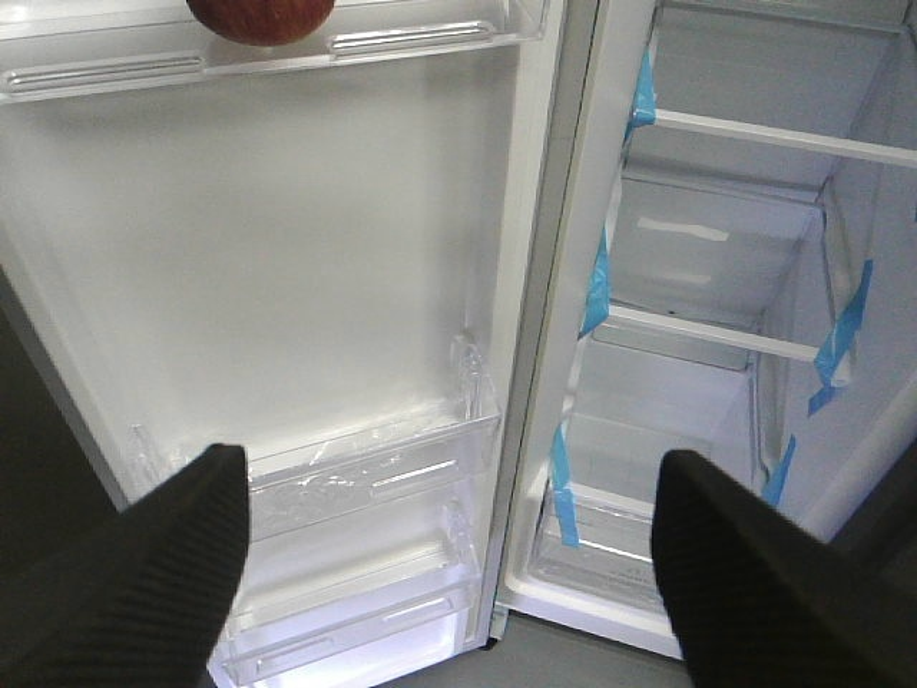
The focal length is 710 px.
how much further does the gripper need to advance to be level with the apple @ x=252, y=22 22.1 cm
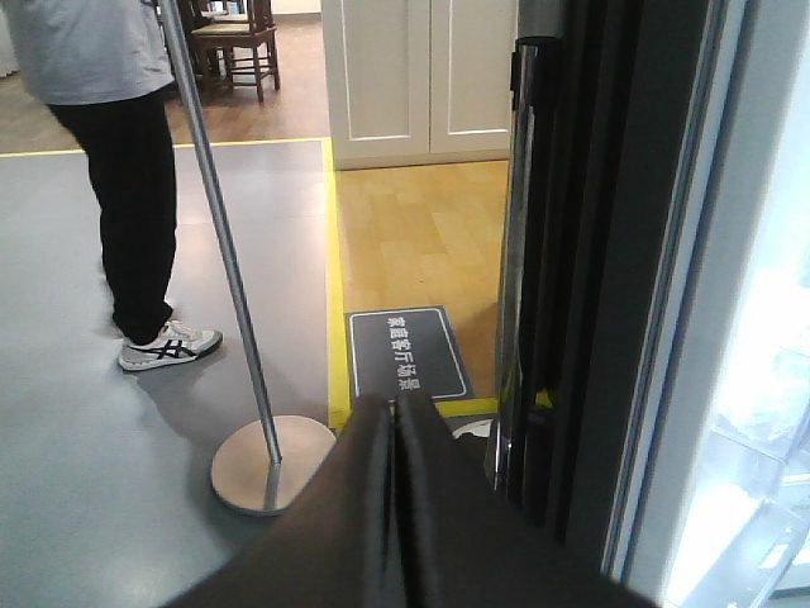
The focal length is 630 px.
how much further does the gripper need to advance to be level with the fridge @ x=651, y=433 28.6 cm
